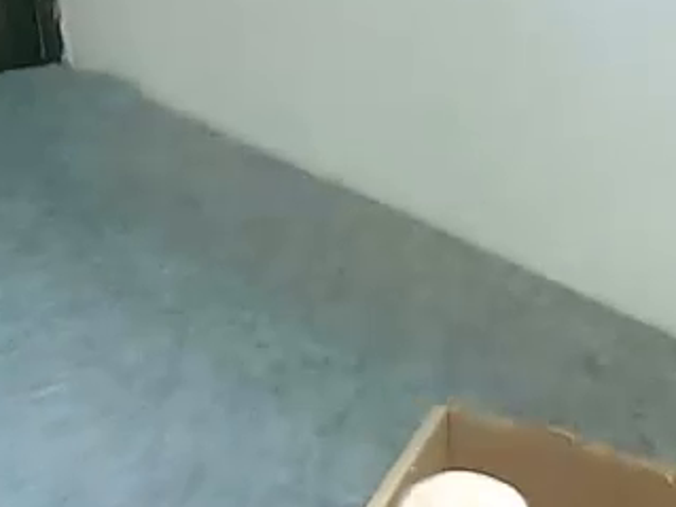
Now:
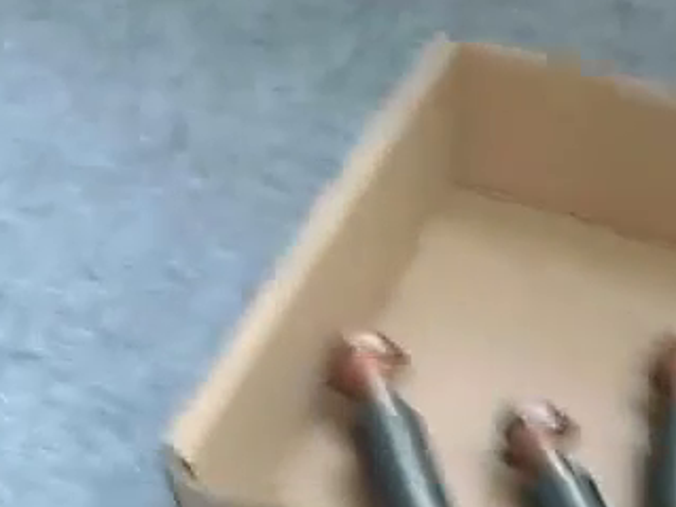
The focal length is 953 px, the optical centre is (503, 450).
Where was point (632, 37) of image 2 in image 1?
[604, 391]
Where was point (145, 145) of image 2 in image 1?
[165, 483]
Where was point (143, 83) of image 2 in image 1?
[168, 425]
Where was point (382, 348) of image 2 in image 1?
out of view
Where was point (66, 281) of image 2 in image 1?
out of view
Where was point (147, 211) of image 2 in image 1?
out of view
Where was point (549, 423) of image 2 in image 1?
out of view
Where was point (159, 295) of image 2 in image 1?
out of view
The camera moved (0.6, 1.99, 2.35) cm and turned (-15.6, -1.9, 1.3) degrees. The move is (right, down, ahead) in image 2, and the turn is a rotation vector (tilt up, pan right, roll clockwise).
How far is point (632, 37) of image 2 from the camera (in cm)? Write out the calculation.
Match in image 1: (604, 391)
Lens distortion: small
Without the rotation = (604, 391) rotated by (15.6, 1.9, -1.3) degrees = (638, 115)
Parallax in y = 115 - 37 = 78 px
Pixels from centre = 115 - 450 = -335 px
Depth = (focal length * move down - pixels from centre * move ahead) / parallax = (953 * 1.99 - (-335) * 2.35) / 78 = (1896.47 - (-787.25)) / 78 = 2683.72 / 78 = 34.4 cm
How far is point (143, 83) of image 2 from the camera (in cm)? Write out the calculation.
Match in image 1: (168, 425)
Lens distortion: small
Without the rotation = (168, 425) rotated by (15.6, 1.9, -1.3) degrees = (186, 166)
Parallax in y = 166 - 83 = 83 px
Pixels from centre = 166 - 450 = -284 px
Depth = (focal length * move down - pixels from centre * move ahead) / parallax = (953 * 1.99 - (-284) * 2.35) / 83 = (1896.47 - (-667.4)) / 83 = 2563.87 / 83 = 30.9 cm
